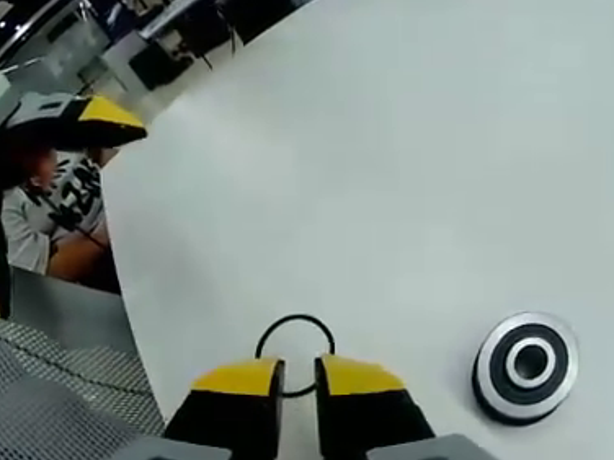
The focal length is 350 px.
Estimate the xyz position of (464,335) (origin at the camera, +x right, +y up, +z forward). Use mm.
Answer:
(69, -47, 136)

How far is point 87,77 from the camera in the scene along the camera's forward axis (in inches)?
164.42

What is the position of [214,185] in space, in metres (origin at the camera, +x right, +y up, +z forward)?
(-0.078, 0.037, 0.284)

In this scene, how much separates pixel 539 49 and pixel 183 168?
13.76 inches

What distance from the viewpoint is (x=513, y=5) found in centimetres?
25.9

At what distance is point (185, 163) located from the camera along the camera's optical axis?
0.33 metres

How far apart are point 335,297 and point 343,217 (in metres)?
0.05

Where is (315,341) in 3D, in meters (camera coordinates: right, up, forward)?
(0.005, -0.056, 0.166)

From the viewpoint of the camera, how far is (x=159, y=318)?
8.64 inches

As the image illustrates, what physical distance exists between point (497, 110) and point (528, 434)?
0.19 meters

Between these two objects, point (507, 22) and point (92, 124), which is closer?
point (92, 124)

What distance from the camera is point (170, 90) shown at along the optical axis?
3.02 meters

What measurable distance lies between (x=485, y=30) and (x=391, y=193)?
0.685ft

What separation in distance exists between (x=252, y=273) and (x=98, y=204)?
670 mm

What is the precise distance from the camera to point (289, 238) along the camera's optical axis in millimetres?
213

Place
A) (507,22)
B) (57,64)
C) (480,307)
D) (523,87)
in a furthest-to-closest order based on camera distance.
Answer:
1. (57,64)
2. (507,22)
3. (523,87)
4. (480,307)

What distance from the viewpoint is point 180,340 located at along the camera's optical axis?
20.1cm

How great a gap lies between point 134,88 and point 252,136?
12.274ft

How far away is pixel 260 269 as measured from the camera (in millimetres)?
208

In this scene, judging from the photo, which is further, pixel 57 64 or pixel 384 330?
pixel 57 64

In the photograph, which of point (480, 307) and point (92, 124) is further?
point (92, 124)

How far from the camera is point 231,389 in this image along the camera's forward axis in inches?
3.28

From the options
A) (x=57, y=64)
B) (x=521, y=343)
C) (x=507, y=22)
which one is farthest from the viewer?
(x=57, y=64)
